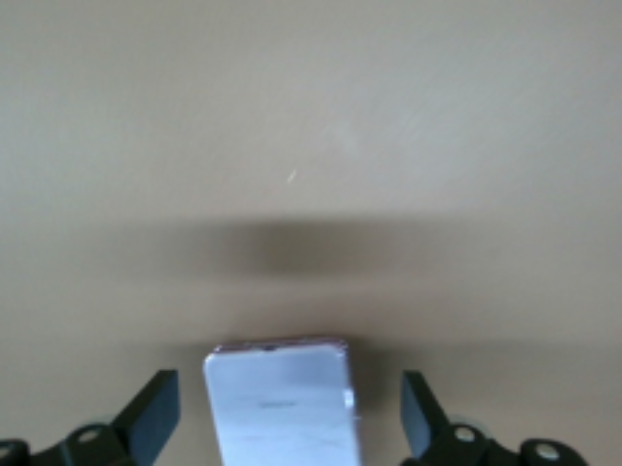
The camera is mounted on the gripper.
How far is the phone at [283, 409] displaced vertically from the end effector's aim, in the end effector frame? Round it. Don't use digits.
down by two centimetres
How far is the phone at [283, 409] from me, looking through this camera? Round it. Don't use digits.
eighteen centimetres
